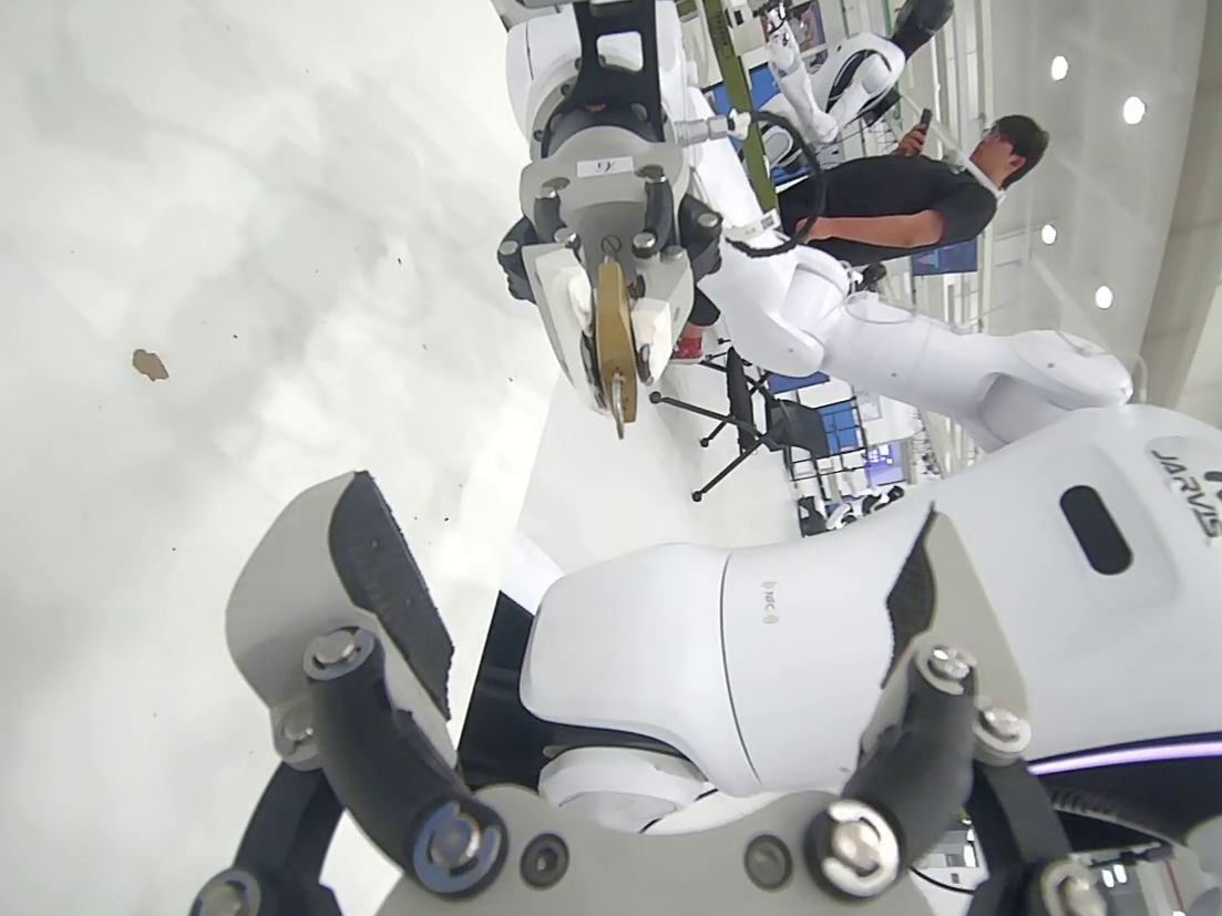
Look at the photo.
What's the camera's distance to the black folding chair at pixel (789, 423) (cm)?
293.3cm.

